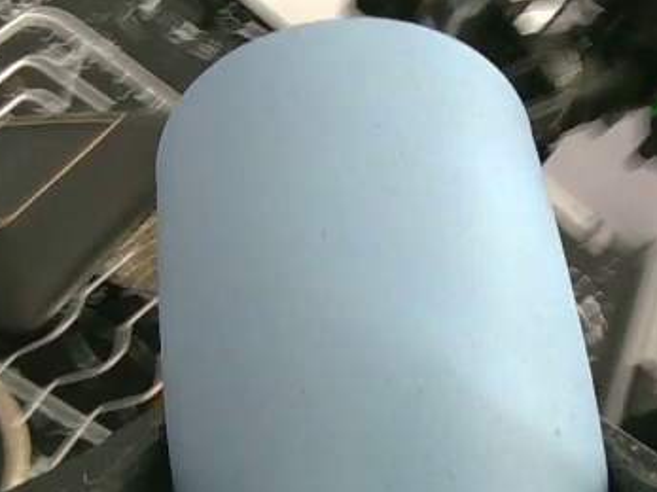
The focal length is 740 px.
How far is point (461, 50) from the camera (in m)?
0.127
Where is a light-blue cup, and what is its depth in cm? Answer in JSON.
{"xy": [385, 430], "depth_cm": 9.3}
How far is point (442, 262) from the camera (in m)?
0.103
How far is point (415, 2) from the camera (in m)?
0.408
